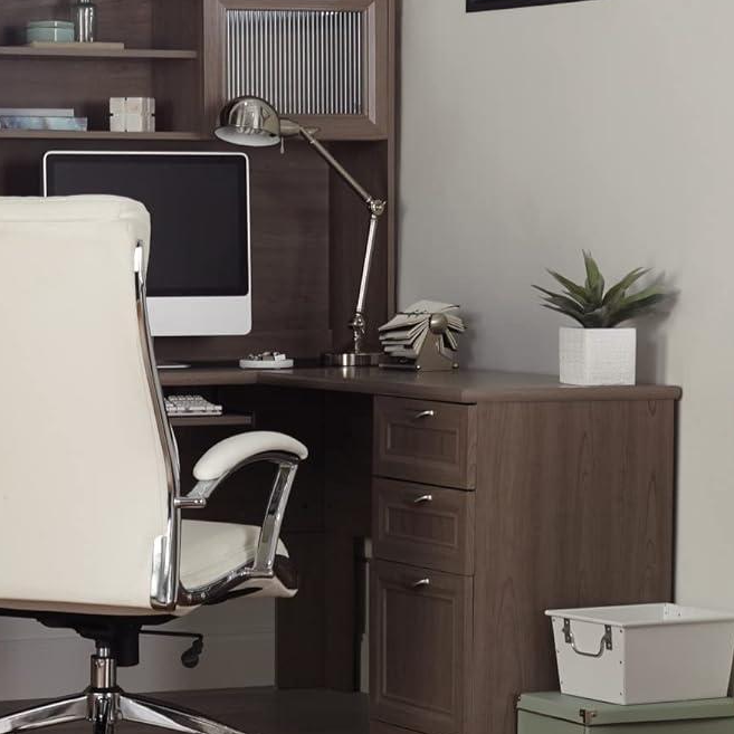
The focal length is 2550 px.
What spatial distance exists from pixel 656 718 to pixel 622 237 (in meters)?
1.18

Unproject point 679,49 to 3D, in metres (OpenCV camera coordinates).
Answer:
(0.70, -0.71, 5.79)

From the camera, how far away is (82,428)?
16.5 ft

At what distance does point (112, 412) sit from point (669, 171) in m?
1.54

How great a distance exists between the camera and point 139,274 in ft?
16.1

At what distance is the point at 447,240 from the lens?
665 cm

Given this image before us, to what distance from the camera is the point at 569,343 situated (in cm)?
572

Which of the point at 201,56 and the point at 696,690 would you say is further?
the point at 201,56

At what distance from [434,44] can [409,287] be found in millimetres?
651

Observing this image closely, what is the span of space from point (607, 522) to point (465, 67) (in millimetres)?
1445

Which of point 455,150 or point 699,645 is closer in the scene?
point 699,645

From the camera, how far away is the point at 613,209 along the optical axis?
601 centimetres

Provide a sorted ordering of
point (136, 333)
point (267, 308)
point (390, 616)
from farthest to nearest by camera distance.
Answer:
1. point (267, 308)
2. point (390, 616)
3. point (136, 333)

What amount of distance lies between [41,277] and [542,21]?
5.97 feet

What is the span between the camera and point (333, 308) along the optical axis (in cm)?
699

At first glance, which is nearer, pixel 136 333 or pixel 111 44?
pixel 136 333

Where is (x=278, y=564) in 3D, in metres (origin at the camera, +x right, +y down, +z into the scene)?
(-0.18, 0.41, 5.31)

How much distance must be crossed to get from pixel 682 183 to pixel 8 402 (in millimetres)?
1667

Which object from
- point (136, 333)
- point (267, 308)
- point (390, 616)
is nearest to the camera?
point (136, 333)

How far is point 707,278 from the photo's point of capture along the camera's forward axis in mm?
5687

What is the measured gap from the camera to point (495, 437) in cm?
550

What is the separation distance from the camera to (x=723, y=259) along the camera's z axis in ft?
18.5

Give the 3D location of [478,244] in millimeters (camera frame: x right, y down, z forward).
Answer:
(283, -312, 6510)
